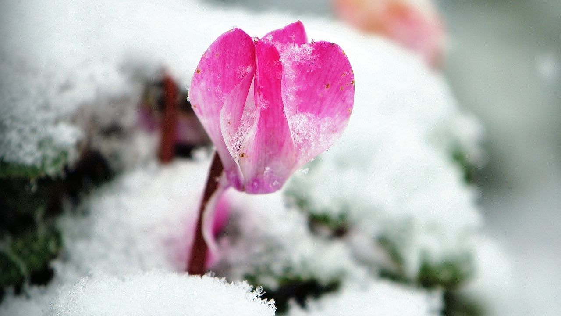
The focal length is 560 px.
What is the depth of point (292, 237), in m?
0.116
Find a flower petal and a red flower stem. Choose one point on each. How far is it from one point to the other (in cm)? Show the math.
Flower petal: pixel (224, 89), depth ≈ 7.9 cm
Red flower stem: pixel (202, 210), depth ≈ 9.2 cm
Gap in the image plane ≈ 1.9 cm
Depth gap = 9.2 - 7.9 = 1.3 cm
Straight-line distance = sqrt(gap in the image plane^2 + depth gap^2) = sqrt(1.9^2 + 1.3^2) = 2.3 cm
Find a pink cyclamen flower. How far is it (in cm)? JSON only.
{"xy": [271, 103], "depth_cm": 7.8}
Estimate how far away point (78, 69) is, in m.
0.116
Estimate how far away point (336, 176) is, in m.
0.126
